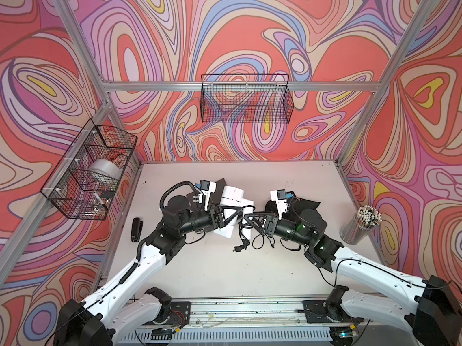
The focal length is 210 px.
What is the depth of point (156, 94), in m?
0.956
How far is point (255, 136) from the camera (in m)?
1.151
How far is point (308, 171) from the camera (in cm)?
120.0
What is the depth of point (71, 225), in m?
0.755
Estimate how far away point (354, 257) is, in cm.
53.2
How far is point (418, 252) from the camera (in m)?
0.751
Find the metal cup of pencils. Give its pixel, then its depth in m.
(366, 217), 0.784 m
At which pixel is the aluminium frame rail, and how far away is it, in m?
(108, 86), 0.891 m
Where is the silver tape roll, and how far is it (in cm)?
(101, 165), 77.1 cm
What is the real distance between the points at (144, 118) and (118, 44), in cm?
31.9
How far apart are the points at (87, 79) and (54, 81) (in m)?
0.179
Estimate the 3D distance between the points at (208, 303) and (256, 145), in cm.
80.9
